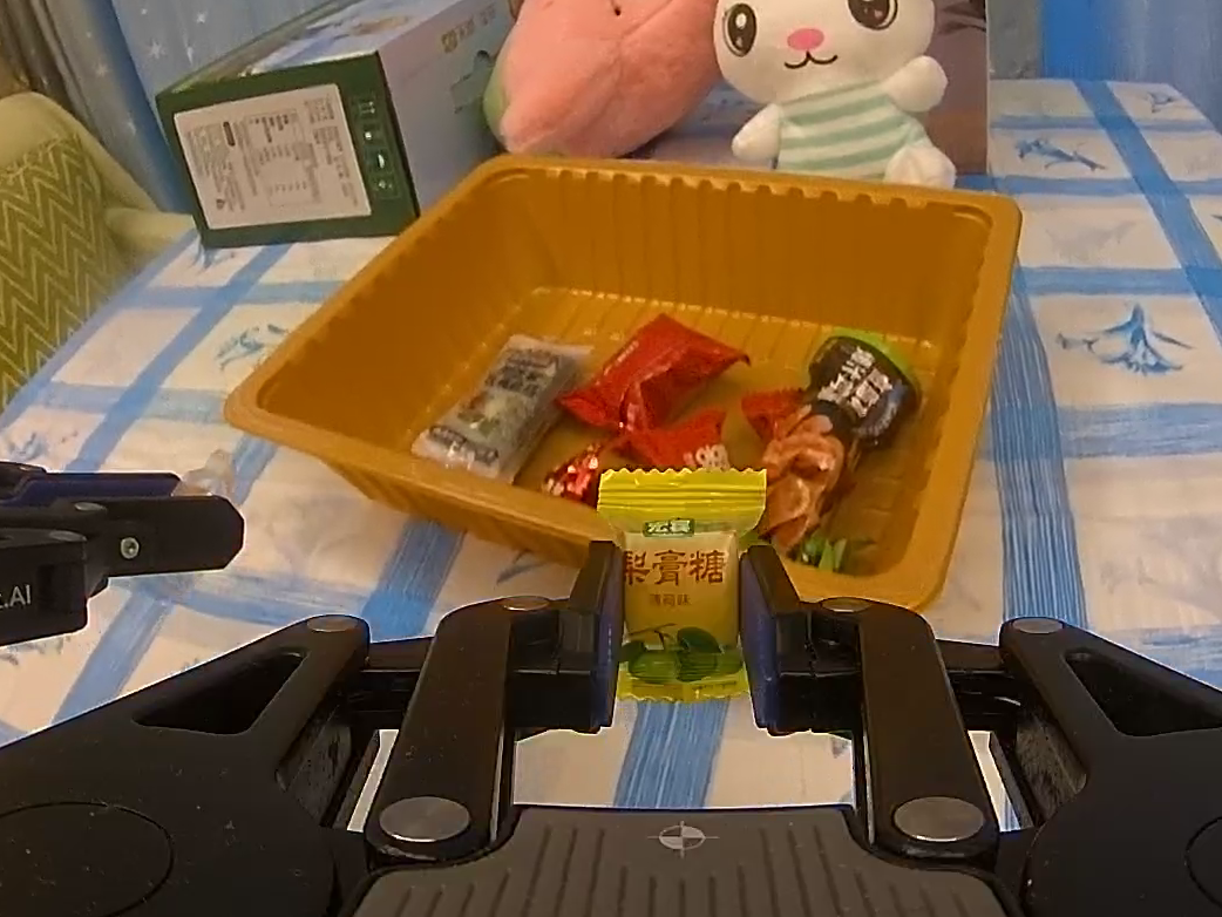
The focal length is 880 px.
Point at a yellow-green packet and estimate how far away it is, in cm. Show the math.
Pixel: (685, 527)
Edges: (681, 470), (681, 701)
Apparent span = 701 - 470 = 231 px
Real span: about 4.0 cm
Depth = focal length * real span / apparent span = 880 * 4.0 / 231 = 15.2 cm
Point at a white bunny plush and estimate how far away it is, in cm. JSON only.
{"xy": [822, 34], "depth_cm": 42.5}
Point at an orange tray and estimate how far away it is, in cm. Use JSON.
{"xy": [568, 251], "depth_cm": 45.1}
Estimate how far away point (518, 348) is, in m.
0.392
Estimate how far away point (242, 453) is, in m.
0.397
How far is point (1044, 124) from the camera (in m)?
0.577
